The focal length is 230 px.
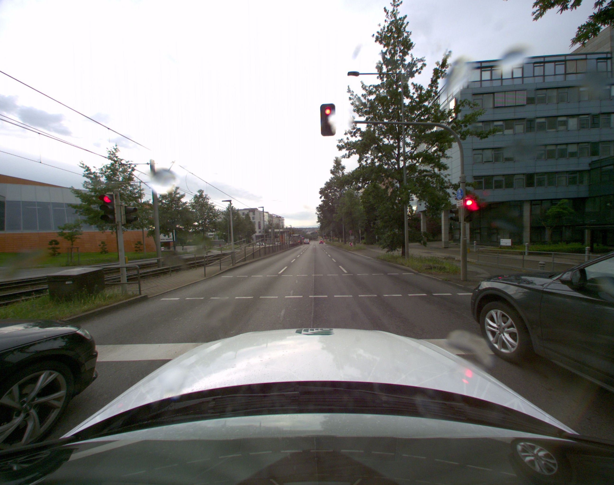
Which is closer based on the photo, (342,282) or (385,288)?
(385,288)

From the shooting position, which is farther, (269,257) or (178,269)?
(269,257)

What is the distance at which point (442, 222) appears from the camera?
46.2ft

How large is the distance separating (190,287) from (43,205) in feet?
168

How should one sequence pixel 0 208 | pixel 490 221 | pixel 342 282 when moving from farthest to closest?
pixel 0 208
pixel 490 221
pixel 342 282

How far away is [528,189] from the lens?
2887 centimetres

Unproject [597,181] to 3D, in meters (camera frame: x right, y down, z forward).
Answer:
(36.12, -7.44, 28.98)

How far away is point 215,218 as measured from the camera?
5275 cm

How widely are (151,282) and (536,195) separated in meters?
40.6

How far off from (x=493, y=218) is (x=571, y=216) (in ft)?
26.3

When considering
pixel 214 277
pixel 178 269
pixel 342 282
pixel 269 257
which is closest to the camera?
pixel 342 282

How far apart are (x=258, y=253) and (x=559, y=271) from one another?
2110 centimetres

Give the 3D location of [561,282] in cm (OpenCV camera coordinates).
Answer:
(233, 38, 213)

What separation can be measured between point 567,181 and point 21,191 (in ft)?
249

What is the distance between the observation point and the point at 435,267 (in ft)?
36.2

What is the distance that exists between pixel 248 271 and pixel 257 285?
13.9 ft

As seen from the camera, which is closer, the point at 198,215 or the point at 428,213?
the point at 428,213

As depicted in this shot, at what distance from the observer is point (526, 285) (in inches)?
103

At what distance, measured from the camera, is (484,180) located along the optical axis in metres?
29.2

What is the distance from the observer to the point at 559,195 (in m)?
28.8

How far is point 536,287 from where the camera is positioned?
2.48 m

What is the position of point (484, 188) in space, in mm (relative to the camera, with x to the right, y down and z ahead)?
(21965, -6583, 29171)

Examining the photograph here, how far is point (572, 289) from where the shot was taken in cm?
214
